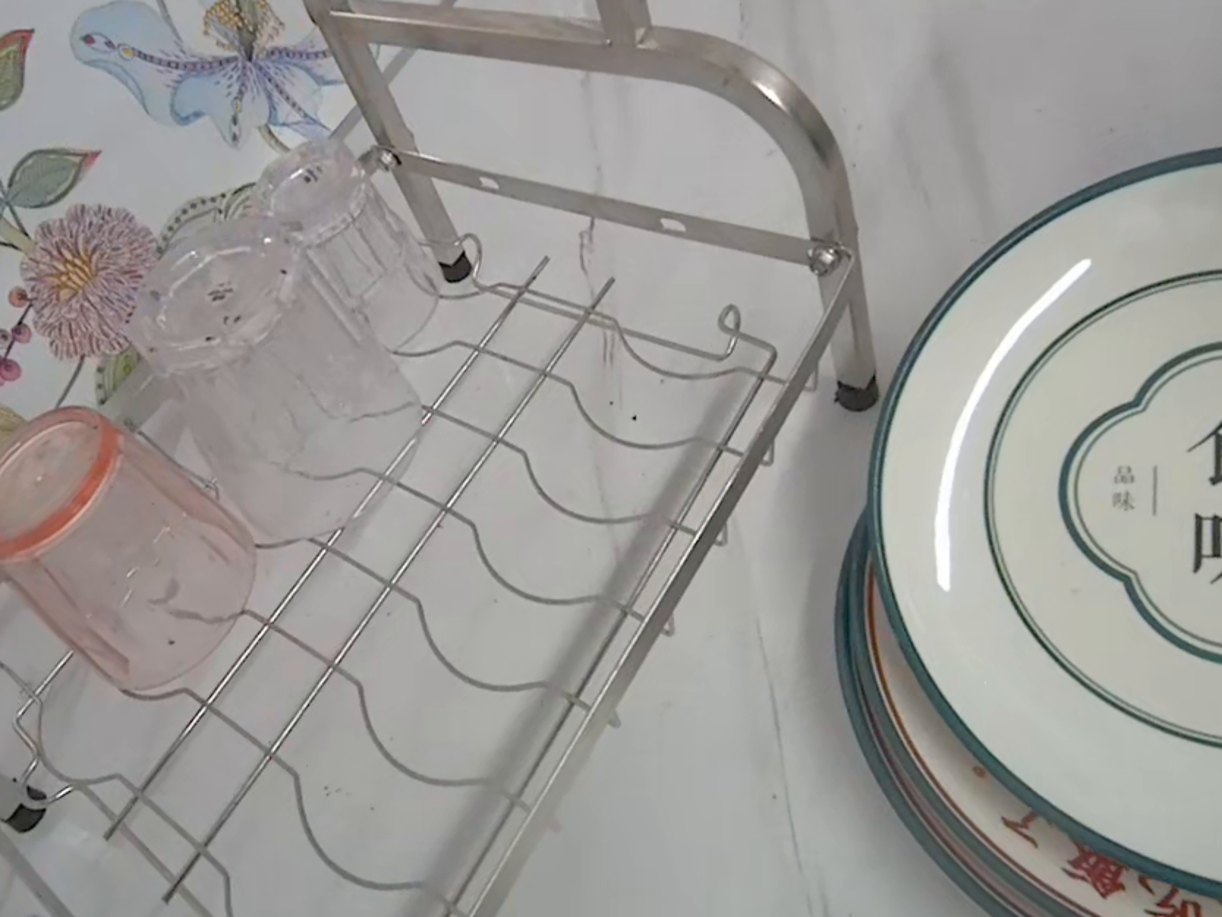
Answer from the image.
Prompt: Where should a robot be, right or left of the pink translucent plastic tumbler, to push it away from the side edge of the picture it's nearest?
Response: Left.

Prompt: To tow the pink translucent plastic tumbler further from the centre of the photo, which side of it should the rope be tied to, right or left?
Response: Left.

